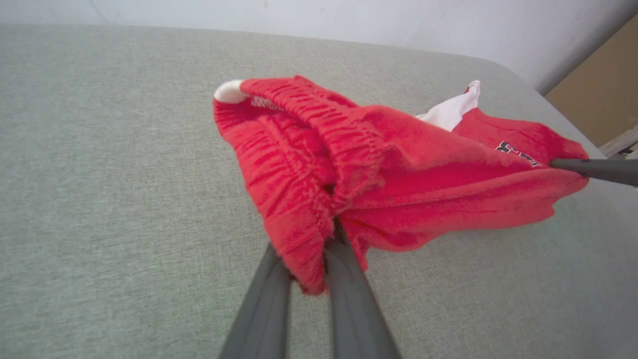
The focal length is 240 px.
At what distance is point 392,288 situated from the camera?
171 mm

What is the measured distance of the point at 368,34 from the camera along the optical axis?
0.517m

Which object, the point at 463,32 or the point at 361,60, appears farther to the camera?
the point at 463,32

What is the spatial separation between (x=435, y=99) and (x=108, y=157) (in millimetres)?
357

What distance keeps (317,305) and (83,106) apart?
0.230 meters

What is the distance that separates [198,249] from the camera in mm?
148

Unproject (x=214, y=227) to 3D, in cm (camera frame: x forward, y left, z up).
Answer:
(15.6, 6.7, -2.3)

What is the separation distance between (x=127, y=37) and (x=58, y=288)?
26.4 centimetres

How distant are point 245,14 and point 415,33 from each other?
0.373 meters

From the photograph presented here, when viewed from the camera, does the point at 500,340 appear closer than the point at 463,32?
Yes

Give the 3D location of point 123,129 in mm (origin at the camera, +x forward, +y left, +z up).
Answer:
(177, 145, 46)

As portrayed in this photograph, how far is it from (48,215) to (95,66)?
0.154 metres

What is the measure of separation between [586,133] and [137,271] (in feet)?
3.837

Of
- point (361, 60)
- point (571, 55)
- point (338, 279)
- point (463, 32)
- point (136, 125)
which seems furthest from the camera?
point (571, 55)

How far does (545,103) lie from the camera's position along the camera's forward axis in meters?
0.451

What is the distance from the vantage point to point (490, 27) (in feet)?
1.896

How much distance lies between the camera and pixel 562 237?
9.62 inches

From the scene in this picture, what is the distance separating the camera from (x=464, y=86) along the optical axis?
0.380 metres

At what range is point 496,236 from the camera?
0.219 metres

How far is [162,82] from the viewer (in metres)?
0.216

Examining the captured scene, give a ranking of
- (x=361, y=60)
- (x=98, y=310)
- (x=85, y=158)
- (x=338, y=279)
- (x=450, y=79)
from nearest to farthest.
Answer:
(x=338, y=279) < (x=98, y=310) < (x=85, y=158) < (x=361, y=60) < (x=450, y=79)

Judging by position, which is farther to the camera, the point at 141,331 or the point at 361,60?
the point at 361,60

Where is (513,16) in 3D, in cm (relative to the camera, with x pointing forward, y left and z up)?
(56.6, -47.6, 42.7)
